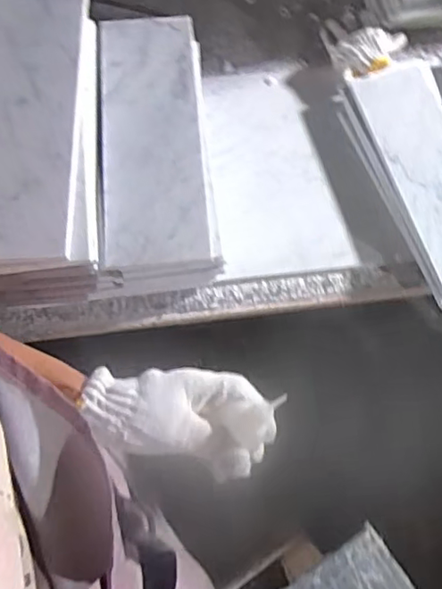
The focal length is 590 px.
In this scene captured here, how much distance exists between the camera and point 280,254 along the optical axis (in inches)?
28.24

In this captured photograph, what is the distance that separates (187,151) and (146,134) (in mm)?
52

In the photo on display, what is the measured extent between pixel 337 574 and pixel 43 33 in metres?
0.707

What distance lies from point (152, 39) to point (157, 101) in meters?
0.079

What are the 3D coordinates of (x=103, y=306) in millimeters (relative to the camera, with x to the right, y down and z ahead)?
(-140, 14, 706)

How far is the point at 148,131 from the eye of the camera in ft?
2.036

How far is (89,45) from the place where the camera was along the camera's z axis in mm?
625

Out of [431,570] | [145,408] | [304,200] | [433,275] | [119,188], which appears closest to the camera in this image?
[145,408]

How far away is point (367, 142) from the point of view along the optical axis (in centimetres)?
76.4

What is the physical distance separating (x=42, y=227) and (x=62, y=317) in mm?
216

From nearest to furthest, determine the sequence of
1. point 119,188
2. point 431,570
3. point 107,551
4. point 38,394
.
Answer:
point 38,394, point 107,551, point 119,188, point 431,570

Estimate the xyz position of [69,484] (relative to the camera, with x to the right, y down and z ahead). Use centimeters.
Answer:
(-9.2, 11.4, 36.5)

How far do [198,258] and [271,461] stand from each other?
129.4 centimetres

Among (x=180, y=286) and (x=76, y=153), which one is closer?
(x=76, y=153)

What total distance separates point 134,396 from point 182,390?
0.037m

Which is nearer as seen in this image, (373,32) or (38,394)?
(38,394)

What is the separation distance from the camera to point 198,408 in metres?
0.458

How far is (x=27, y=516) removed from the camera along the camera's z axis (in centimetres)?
34.9

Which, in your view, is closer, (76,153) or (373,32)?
(76,153)

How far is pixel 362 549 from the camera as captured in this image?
751 millimetres

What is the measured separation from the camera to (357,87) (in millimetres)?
776

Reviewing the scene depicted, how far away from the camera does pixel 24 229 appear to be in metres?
0.512

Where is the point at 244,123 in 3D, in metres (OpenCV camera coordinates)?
(0.031, -0.232, 0.783)
